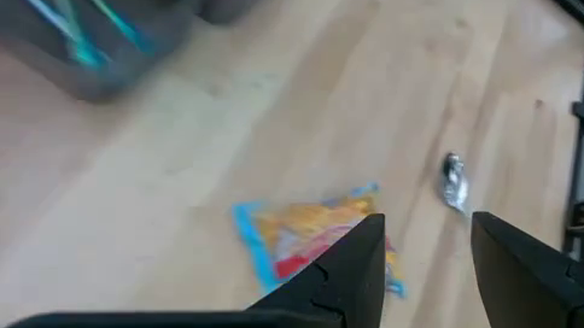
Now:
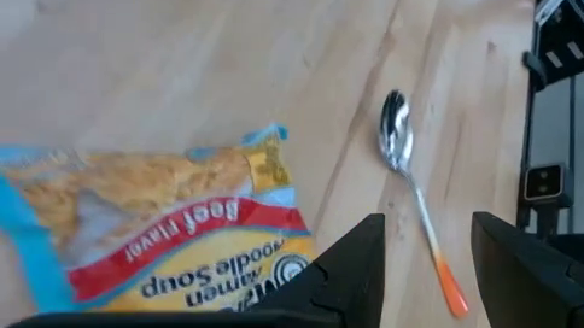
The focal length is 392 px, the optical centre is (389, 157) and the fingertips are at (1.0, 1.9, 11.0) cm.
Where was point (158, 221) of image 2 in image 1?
[314, 238]
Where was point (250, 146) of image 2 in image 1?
[356, 196]
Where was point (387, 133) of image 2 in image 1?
[445, 183]
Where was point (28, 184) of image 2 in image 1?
[256, 220]
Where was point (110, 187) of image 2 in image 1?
[291, 221]
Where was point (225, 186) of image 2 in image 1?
[344, 220]
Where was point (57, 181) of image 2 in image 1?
[268, 218]
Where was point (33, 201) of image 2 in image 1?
[258, 228]
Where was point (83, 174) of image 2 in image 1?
[279, 214]
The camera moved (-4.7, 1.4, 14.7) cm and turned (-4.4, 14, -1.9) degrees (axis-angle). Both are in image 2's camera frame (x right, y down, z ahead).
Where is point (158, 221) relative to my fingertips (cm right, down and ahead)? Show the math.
In image 1: (314, 238)
Lens distortion: small
Without the rotation = (314, 238) rotated by (4.4, -14, 1.9) degrees = (207, 208)
Parallax in x = 207 - 158 = 49 px
Pixels from centre = 207 - 389 = -182 px
Depth = (focal length * move right - pixels from centre * move ahead) / parallax = (392 * (-4.7) - (-182) * 14.7) / 49 = (-1842.4 - (-2675.4)) / 49 = 833 / 49 = 17.0 cm
Right of the camera = (x - centre x) * depth / focal length = (158 - 389) * 17.0 / 392 = -10.0 cm
Down from the camera = (y - centre y) * depth / focal length = (221 - 157) * 17.0 / 392 = 2.8 cm
From the fingertips = (right, down, depth) - fingertips = (-10.0, 2.8, 17.0) - (1.0, 1.9, 11.0) = (-11.0, 0.9, 6.0) cm
Would closing now pinch that exact spot? no
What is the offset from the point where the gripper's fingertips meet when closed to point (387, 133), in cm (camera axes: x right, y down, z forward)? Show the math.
In image 1: (445, 183)
Lens distortion: small
Without the rotation = (445, 183) rotated by (4.4, -14, 1.9) degrees = (348, 153)
Parallax in x = 348 - 387 = -39 px
Pixels from centre = 348 - 389 = -41 px
Depth = (focal length * move right - pixels from centre * move ahead) / parallax = (392 * (-4.7) - (-41) * 14.7) / (-39) = (-1842.4 - (-602.7)) / (-39) = -1239.7 / (-39) = 31.8 cm
Right of the camera = (x - centre x) * depth / focal length = (387 - 389) * 31.8 / 392 = -0.2 cm
Down from the camera = (y - centre y) * depth / focal length = (133 - 157) * 31.8 / 392 = -1.9 cm
From the fingertips = (right, down, depth) - fingertips = (-0.2, -1.9, 31.8) - (1.0, 1.9, 11.0) = (-1.2, -3.8, 20.8) cm
Would closing now pinch that exact spot? no
